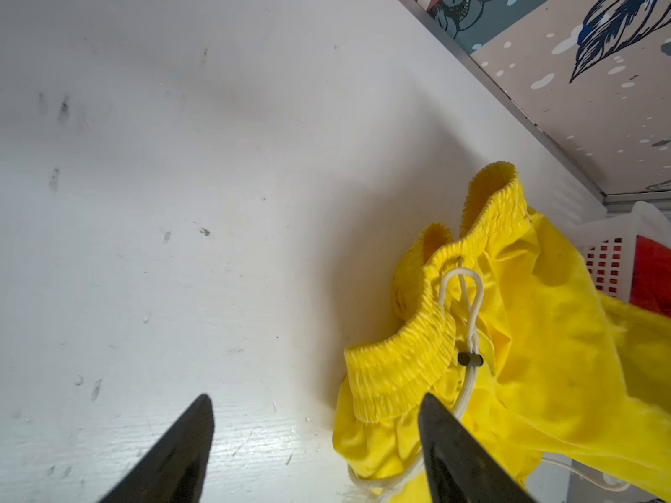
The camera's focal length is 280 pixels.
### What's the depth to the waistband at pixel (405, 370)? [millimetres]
around 188 millimetres

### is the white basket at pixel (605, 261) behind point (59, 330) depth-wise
yes

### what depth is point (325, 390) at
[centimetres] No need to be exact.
around 26 centimetres

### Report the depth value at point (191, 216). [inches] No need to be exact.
around 7 inches

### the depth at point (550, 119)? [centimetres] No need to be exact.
around 48 centimetres

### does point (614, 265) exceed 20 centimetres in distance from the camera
yes

